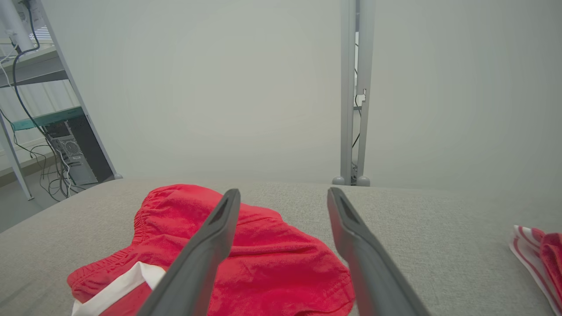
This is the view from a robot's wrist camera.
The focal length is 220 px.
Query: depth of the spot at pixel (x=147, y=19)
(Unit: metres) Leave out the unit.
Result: 0.618
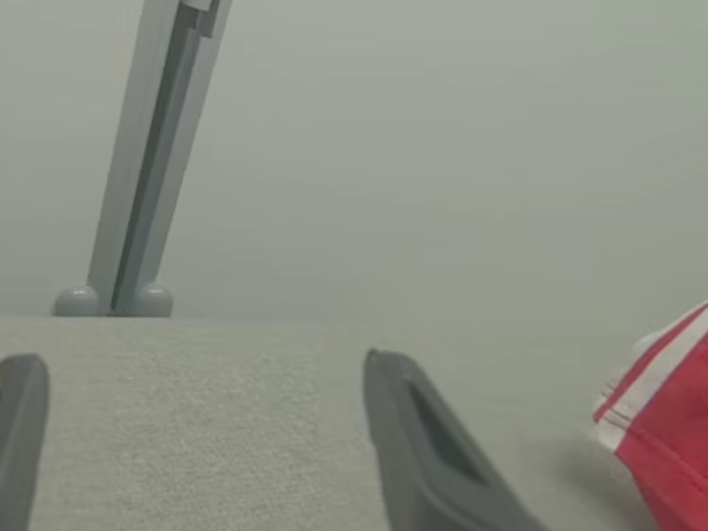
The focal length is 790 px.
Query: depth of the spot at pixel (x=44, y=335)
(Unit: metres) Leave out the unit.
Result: 0.355
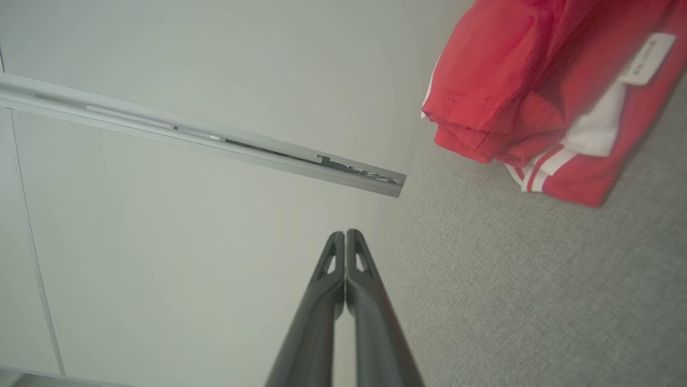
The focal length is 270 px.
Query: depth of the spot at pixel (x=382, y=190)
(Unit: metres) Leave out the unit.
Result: 0.756
